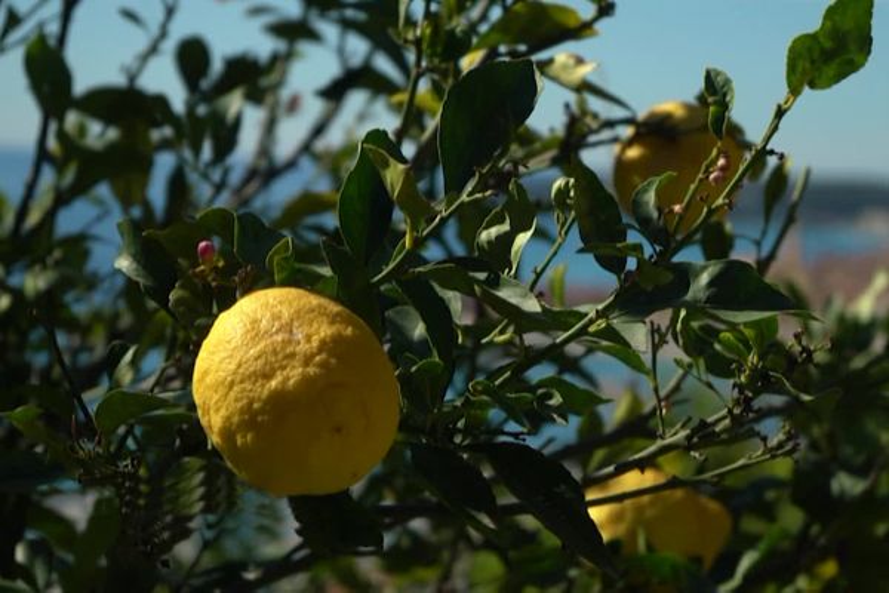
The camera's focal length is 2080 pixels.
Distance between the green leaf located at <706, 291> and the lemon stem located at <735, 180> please 4.0 cm
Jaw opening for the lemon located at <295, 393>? 6.9 cm
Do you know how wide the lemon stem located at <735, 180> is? 0.3 cm
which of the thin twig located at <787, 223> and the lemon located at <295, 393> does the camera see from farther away the thin twig
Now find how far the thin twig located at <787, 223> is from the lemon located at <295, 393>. 41.1 cm
